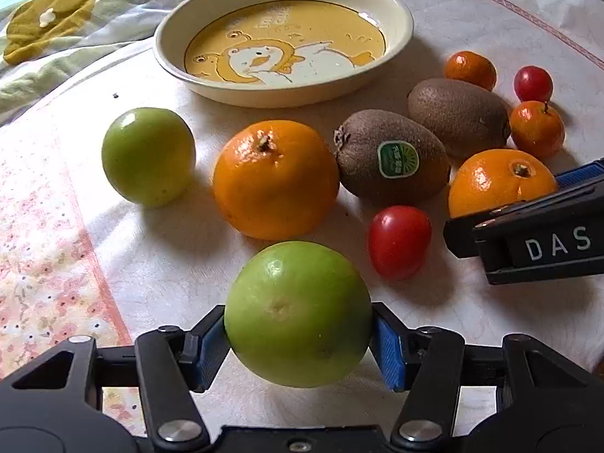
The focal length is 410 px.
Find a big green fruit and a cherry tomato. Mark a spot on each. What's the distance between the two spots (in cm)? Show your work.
Big green fruit: pixel (299, 321), depth ≈ 11.6 cm
Cherry tomato: pixel (399, 237), depth ≈ 18.4 cm
Difference across the image ≈ 5.0 cm
Depth difference = 18.4 - 11.6 = 6.8 cm
Straight-line distance = sqrt(difference across the image^2 + depth difference^2) = sqrt(5.0^2 + 6.8^2) = 8.4 cm
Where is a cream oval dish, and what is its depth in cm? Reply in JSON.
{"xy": [299, 37], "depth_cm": 31.3}
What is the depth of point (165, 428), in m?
0.061
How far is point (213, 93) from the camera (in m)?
0.248
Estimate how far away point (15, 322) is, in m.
0.189
